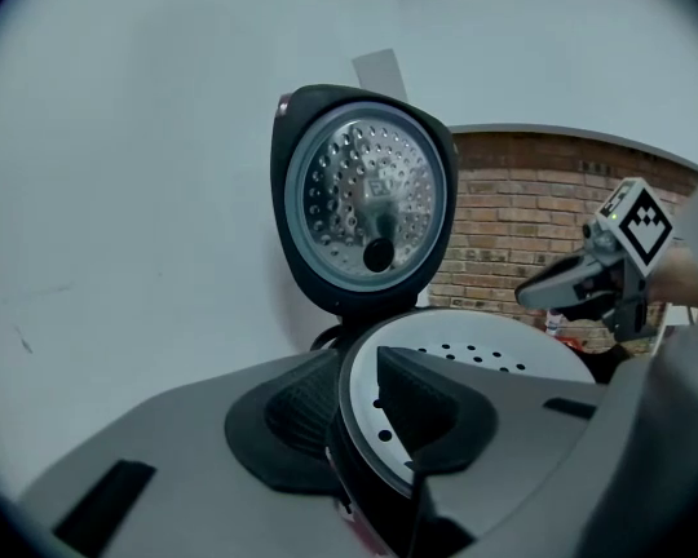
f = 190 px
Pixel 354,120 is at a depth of 16.9 cm.
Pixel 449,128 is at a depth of 54.3 cm.
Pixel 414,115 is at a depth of 18.6 cm.
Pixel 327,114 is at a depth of 15.0 cm.
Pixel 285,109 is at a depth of 13.0 cm.
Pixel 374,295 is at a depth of 25.6 cm.
